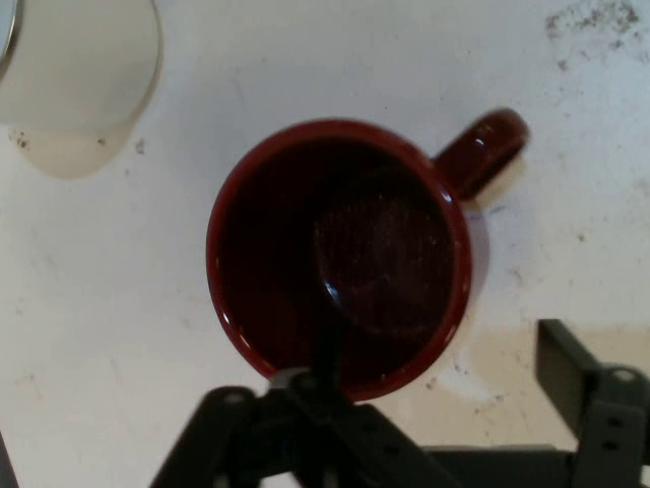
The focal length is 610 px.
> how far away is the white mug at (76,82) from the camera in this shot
Seen from the camera, the white mug at (76,82) lies at a depth of 29.4 cm.
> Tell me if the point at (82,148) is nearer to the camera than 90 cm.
Yes
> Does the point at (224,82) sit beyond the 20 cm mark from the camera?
Yes
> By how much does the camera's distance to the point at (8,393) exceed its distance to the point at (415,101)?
Seen from the camera, the point at (8,393) lies further off than the point at (415,101) by about 11.3 cm.
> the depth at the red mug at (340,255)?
From the viewpoint of this photo, the red mug at (340,255) is 28.9 cm away.
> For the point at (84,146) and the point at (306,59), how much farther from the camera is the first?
Along the viewing axis, the point at (84,146) lies beyond the point at (306,59) by 5.7 cm.
